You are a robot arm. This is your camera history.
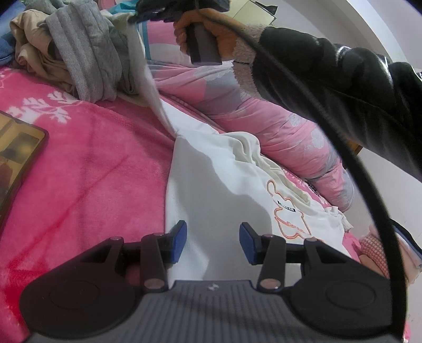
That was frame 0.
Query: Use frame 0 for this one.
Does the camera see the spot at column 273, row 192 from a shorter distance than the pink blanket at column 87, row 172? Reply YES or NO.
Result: NO
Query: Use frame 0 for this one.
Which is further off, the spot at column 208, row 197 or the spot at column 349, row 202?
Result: the spot at column 349, row 202
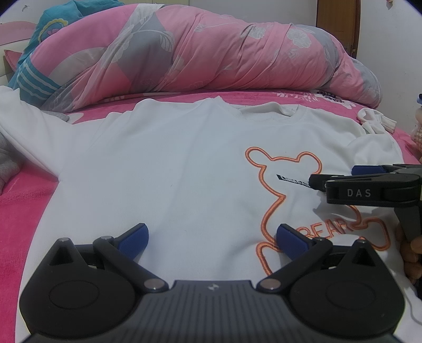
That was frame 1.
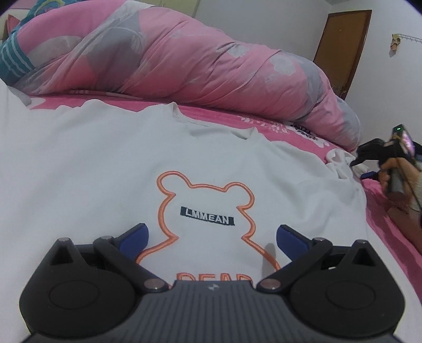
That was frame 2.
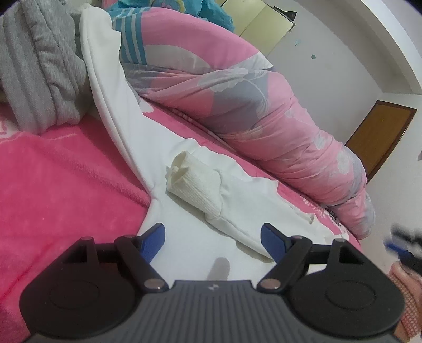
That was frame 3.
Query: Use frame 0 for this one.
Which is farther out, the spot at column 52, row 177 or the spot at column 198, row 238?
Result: the spot at column 198, row 238
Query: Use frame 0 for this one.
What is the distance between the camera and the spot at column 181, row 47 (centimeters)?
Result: about 25.0cm
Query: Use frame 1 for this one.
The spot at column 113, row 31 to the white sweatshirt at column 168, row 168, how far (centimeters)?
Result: about 40.5cm
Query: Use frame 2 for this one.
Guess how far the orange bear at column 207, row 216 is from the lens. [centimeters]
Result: about 17.4cm
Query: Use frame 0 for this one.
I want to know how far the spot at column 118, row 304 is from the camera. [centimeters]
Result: about 4.7cm
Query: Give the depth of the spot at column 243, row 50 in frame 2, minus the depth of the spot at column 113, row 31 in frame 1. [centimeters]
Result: 13.3cm
